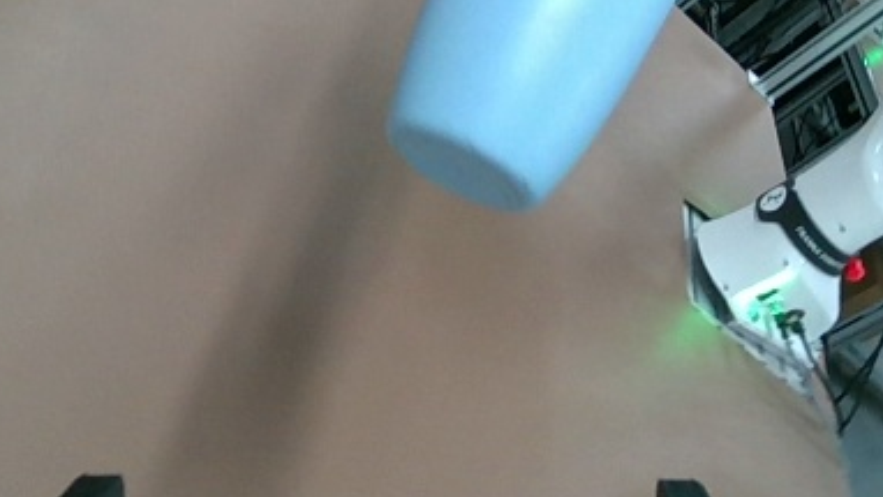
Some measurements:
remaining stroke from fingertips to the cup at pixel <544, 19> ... 12.1 centimetres.
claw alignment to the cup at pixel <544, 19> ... Right by 3.9 centimetres, up by 9.4 centimetres.
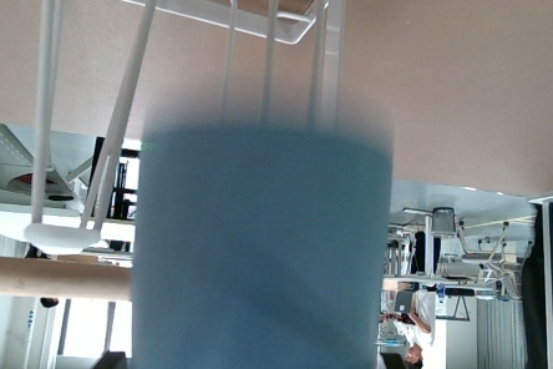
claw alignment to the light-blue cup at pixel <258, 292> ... Right by 0.5 centimetres, up by 4.4 centimetres.
